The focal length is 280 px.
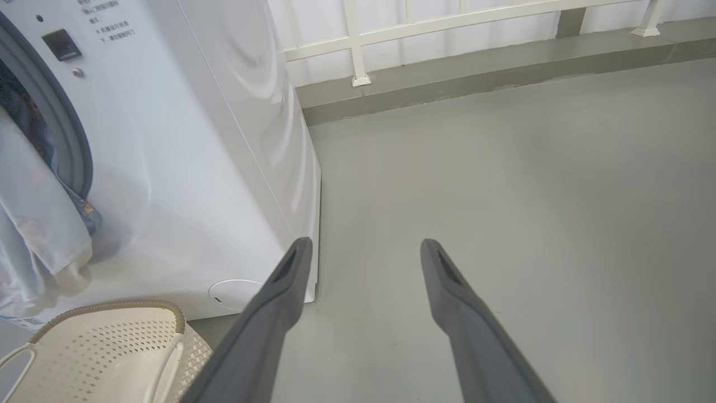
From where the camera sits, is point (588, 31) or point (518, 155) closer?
point (518, 155)

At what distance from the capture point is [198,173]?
268 millimetres

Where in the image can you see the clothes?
(34, 235)

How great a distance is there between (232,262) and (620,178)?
72.9 centimetres

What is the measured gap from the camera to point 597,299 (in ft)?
1.222

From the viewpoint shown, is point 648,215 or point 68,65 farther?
point 648,215

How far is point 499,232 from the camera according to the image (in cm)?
49.6

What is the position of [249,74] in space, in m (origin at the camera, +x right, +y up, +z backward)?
(-0.137, 0.157, -0.338)

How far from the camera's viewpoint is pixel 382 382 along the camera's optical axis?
35.6cm

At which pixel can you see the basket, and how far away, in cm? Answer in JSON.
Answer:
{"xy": [107, 352], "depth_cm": 43.7}

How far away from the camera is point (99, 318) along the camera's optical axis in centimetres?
39.8

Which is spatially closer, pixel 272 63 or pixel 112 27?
pixel 112 27

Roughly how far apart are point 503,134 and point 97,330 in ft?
3.113

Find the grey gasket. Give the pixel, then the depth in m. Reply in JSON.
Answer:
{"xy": [75, 145], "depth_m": 0.254}

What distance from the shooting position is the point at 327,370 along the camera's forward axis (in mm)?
381

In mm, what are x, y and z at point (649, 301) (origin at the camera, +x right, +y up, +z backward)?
(404, -143, -351)

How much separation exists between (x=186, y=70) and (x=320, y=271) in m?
0.386

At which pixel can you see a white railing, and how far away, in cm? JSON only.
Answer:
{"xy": [448, 27], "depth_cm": 86.4}

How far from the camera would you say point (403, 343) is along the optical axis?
387 mm

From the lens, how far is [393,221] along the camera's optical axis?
570mm

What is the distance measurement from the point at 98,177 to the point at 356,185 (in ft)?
1.576
